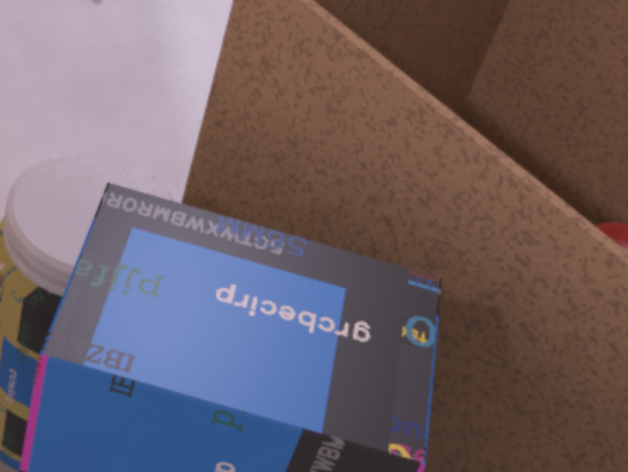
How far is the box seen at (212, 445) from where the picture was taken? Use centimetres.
Somewhere near 31.7 centimeters.
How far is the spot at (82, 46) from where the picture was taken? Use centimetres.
I'd estimate 64.8 centimeters.
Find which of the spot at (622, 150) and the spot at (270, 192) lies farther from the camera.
The spot at (622, 150) is deeper.
